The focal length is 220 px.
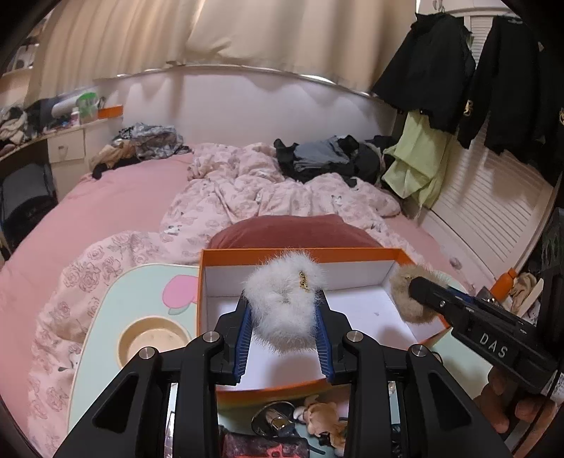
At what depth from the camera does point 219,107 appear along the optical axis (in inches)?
42.73

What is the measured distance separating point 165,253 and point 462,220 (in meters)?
1.111

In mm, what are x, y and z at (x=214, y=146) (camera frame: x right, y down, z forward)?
(-353, -487, 1016)

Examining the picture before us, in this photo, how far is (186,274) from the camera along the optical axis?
9.62 inches

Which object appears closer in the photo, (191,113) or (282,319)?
(282,319)

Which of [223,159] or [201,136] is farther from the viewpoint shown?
[201,136]

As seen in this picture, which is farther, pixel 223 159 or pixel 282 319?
pixel 223 159

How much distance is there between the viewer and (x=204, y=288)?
0.589 ft

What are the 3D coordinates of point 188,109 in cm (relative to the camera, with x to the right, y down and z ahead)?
(-56.6, -78.9, 105.8)

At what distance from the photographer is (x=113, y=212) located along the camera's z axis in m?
0.580

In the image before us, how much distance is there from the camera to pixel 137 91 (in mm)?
905

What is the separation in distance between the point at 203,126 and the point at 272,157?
1.832ft

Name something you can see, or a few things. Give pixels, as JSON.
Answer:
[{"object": "orange box", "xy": [303, 252]}]

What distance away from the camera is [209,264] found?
0.627ft

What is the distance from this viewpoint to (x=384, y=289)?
27.5 centimetres

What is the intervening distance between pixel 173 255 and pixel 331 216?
30.5 cm

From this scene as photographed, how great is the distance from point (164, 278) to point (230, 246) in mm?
110

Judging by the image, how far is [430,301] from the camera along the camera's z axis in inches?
5.07
